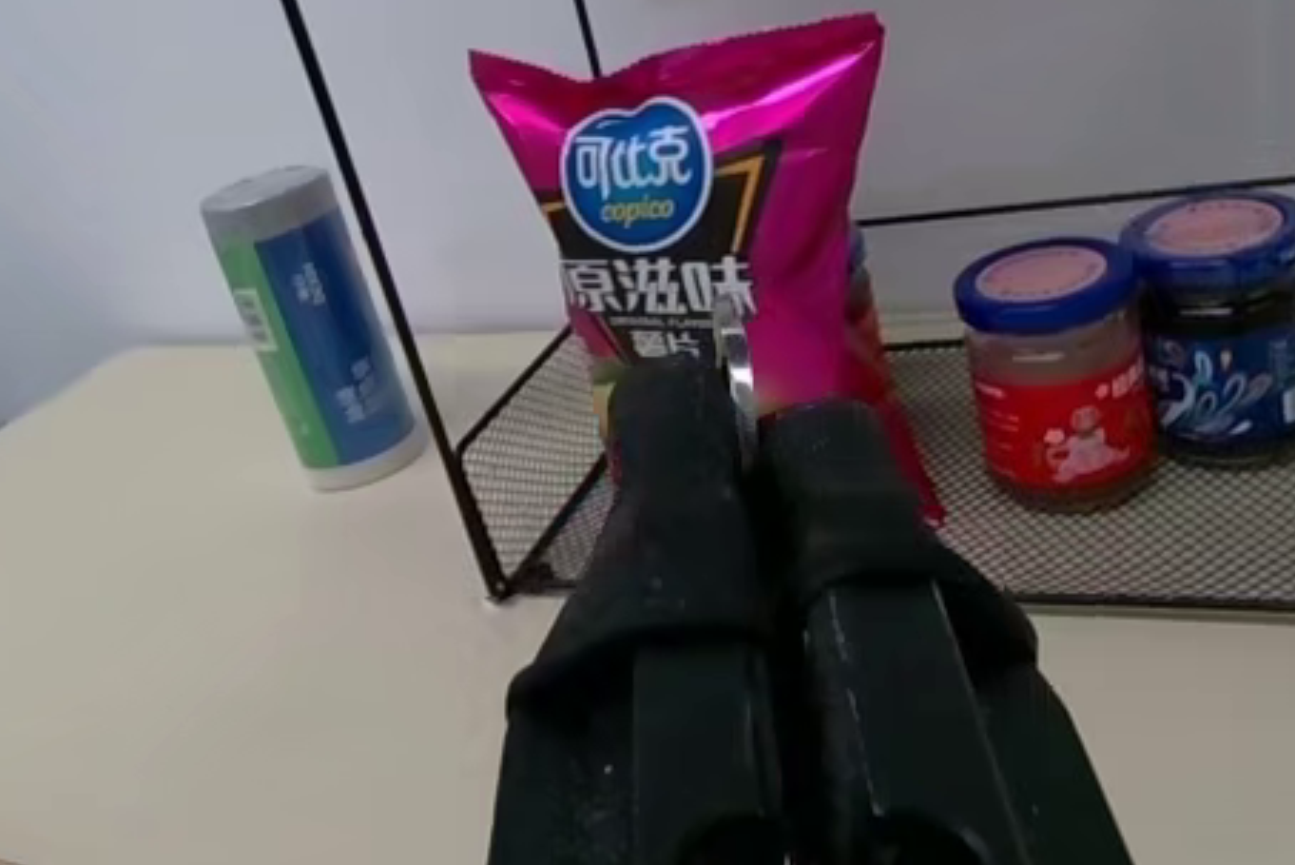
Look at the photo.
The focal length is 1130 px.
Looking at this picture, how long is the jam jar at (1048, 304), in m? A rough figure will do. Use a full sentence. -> The estimated length of the jam jar at (1048, 304) is 0.09 m.
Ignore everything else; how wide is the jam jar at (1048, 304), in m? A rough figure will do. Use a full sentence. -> Side to side, the width of the jam jar at (1048, 304) is about 0.05 m.
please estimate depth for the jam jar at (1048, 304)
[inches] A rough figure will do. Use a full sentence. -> From the viewpoint of this photo, the jam jar at (1048, 304) is 14 in away.
